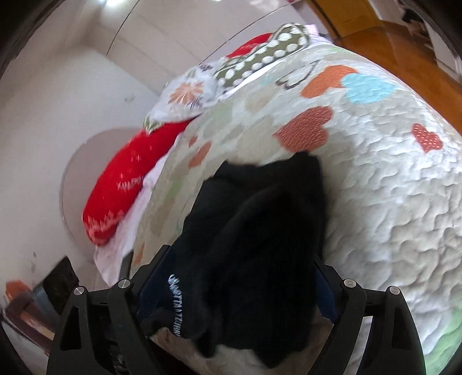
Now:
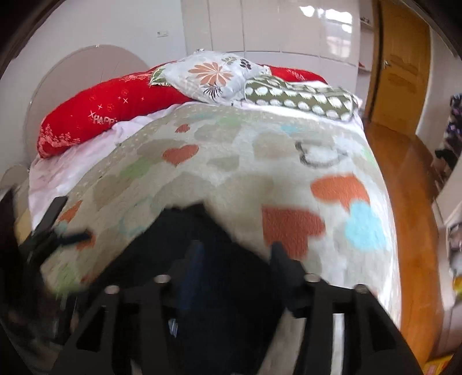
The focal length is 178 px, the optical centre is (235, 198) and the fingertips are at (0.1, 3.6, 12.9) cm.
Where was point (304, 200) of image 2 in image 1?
[302, 106]
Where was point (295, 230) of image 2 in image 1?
[307, 128]
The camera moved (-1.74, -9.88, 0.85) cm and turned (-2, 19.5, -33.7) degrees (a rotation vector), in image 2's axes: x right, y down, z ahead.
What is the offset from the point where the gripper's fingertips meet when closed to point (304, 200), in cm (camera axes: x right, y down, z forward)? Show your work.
Match in image 1: (302, 106)
Lens distortion: too large to triangulate
Depth by eye ≈ 26.1 cm
Right of the camera ≈ 10.6 cm
Down from the camera ≈ 0.3 cm
Offset = (right, down, depth) - fingertips = (10.6, 0.3, 26.1) - (0.1, 3.6, 12.9) = (10.5, -3.3, 13.2) cm
Between the fingers? no
